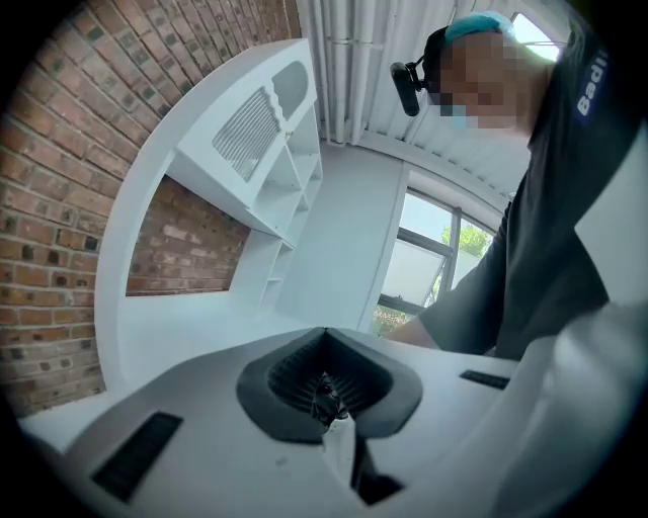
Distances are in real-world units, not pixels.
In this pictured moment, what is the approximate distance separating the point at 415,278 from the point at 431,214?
913 mm

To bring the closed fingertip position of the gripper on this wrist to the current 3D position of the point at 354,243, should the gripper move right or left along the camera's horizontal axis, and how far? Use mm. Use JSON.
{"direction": "right", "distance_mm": 298}

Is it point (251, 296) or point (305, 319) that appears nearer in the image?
point (251, 296)

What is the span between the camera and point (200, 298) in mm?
623

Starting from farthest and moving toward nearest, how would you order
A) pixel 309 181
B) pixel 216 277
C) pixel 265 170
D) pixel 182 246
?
pixel 309 181, pixel 216 277, pixel 182 246, pixel 265 170

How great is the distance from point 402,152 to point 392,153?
12.2cm

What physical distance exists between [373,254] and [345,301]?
0.542m

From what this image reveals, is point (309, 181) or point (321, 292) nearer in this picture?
point (309, 181)

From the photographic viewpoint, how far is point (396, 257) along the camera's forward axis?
181.7cm

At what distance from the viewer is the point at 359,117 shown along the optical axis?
3.514 feet

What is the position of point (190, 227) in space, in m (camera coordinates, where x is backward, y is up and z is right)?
(-0.549, 0.131, -0.595)

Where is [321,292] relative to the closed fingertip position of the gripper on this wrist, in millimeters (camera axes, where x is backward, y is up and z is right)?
(-1344, -301, -34)

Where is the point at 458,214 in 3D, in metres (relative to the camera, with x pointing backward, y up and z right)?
(-1.733, 0.594, 1.912)

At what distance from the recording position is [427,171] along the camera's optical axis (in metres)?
1.553

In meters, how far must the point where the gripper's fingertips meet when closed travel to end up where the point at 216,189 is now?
0.475

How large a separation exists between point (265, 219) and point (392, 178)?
59.21 inches

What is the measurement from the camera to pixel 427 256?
70.42 inches

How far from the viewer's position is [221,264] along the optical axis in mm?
833

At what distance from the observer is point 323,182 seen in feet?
5.238

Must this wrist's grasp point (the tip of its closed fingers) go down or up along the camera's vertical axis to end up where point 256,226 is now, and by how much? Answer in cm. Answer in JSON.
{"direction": "up", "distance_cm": 21.5}

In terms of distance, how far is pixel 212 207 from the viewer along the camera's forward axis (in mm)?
634

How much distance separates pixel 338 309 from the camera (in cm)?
143.0

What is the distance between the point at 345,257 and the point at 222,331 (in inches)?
46.53

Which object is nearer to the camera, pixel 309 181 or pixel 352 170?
pixel 309 181

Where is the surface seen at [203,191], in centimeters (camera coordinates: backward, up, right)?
(-41.8, 22.1, -41.3)

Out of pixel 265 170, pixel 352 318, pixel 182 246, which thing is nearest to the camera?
pixel 265 170

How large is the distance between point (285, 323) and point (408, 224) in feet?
5.979
